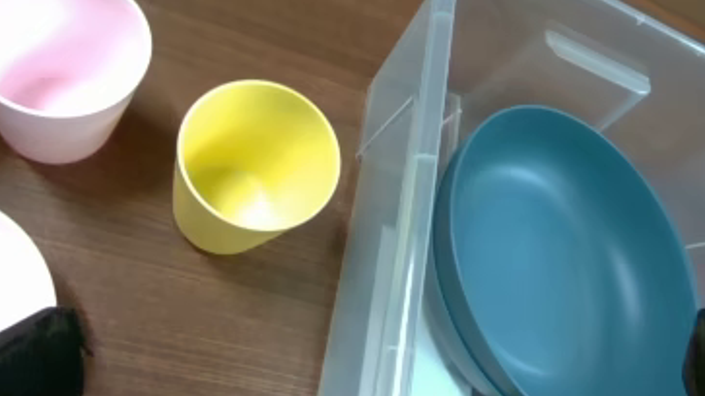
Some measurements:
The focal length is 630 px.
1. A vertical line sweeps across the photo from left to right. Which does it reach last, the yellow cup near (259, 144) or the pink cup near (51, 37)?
the yellow cup
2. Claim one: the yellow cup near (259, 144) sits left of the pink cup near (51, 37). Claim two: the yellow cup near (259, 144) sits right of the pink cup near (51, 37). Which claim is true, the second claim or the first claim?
the second claim
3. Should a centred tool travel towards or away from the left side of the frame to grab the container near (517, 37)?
away from
